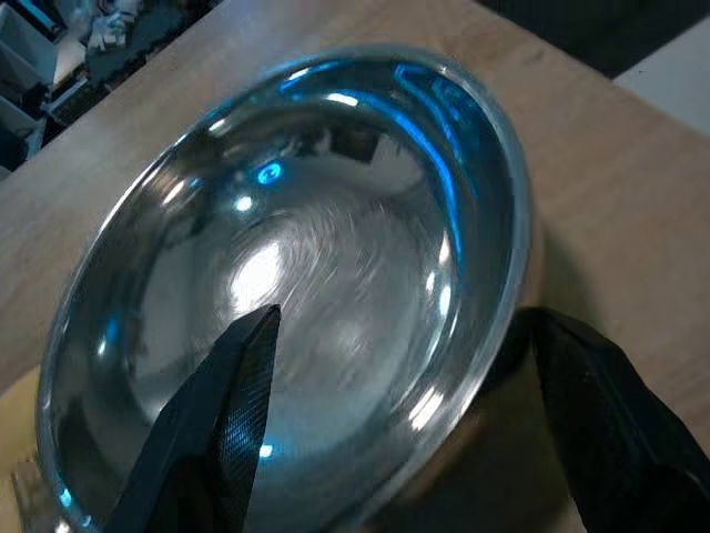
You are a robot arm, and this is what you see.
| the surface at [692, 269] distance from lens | 4.6 inches |
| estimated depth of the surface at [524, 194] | 3.6 inches |
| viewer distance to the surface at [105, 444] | 5.8 inches |
